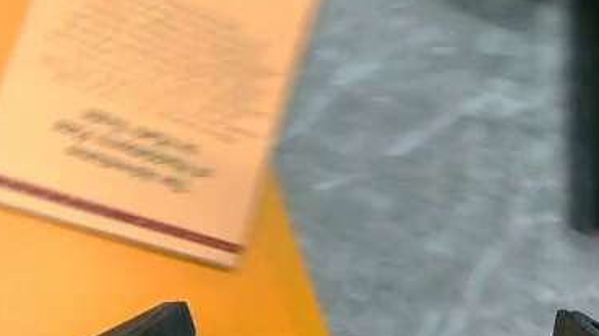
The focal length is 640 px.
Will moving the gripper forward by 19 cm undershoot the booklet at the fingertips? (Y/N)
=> N
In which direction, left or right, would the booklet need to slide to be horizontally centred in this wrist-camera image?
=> right
